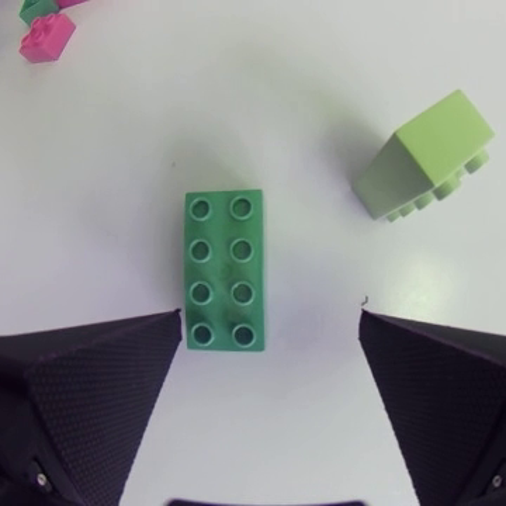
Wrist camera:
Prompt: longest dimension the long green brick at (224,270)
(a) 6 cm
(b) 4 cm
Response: a

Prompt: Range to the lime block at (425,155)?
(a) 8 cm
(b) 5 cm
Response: a

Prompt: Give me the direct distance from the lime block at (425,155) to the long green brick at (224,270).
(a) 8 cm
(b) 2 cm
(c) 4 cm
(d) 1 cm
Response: a

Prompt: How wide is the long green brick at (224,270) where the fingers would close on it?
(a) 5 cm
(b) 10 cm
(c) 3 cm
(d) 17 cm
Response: c

